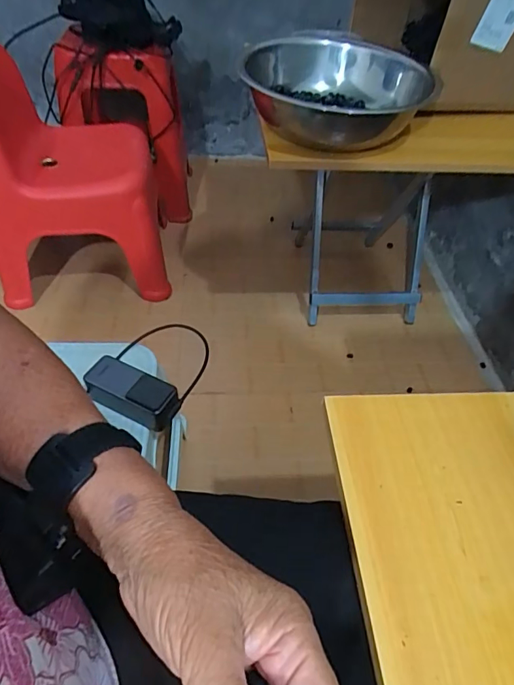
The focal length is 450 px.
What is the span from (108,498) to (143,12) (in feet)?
3.917

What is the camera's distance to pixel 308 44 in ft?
2.871

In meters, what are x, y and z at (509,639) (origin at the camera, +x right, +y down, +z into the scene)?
(0.163, 0.192, 0.294)

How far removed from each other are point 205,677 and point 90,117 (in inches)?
53.43

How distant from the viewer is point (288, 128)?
0.754 meters

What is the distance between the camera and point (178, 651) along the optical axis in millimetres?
188

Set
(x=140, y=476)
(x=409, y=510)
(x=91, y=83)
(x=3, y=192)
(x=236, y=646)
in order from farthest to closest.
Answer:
1. (x=91, y=83)
2. (x=3, y=192)
3. (x=409, y=510)
4. (x=140, y=476)
5. (x=236, y=646)

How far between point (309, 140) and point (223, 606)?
72.4cm

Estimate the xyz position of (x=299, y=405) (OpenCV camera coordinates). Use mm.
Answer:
(94, 141, 1018)

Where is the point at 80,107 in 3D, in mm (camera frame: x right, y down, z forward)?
(-456, -606, 1172)

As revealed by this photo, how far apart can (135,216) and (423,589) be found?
95.6 centimetres

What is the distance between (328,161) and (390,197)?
66.4 centimetres

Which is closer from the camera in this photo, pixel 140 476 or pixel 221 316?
pixel 140 476

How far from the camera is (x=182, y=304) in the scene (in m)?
1.198

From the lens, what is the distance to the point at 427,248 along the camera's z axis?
1.480 meters

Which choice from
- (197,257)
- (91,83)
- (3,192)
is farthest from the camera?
(197,257)

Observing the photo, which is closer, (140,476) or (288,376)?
(140,476)

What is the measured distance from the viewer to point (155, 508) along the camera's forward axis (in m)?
0.235

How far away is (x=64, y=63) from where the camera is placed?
1082 mm

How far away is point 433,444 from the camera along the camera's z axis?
0.385 meters

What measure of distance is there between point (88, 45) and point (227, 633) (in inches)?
49.19

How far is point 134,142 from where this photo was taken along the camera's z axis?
1145mm

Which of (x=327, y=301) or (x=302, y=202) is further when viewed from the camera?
(x=302, y=202)
